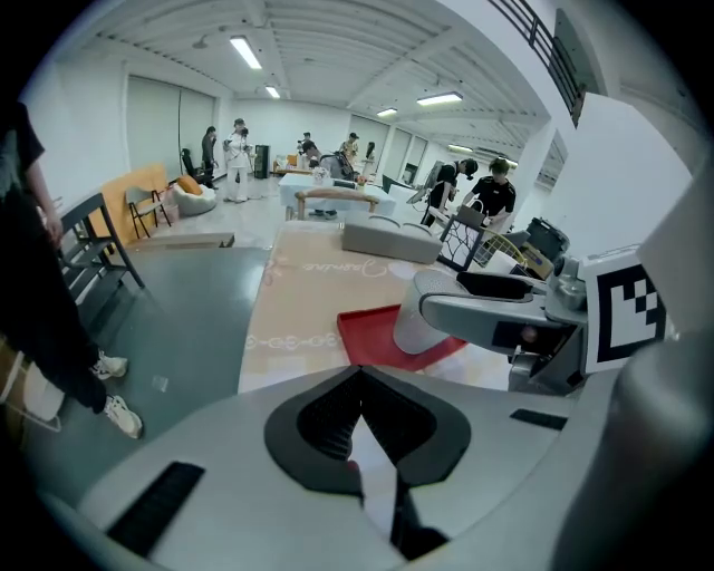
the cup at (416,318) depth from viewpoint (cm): 17.5
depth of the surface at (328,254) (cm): 35.2
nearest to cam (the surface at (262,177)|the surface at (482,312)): surface at (482,312)
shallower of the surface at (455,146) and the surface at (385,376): surface at (385,376)
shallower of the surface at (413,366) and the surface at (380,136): surface at (413,366)
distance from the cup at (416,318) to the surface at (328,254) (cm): 24.0
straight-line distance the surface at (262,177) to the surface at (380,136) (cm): 397.0
